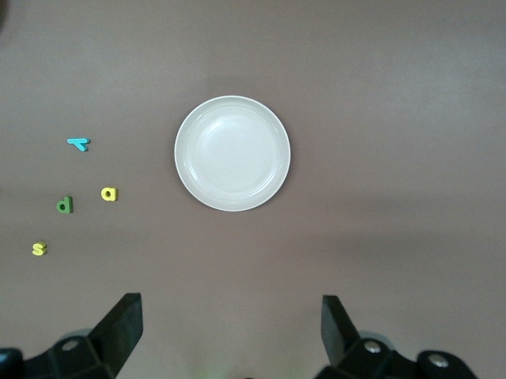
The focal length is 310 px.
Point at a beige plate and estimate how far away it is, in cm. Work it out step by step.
Location: (232, 153)
Edge pixels: (174, 153), (290, 153)
Size in pixels = 290 - 174 = 116 px
True size: about 19.9 cm
Distance from the camera = focal length * true size / size in pixels = 310 * 19.9 / 116 = 53.2 cm
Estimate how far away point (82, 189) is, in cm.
56.5
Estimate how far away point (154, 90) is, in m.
0.53
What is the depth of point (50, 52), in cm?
51.4
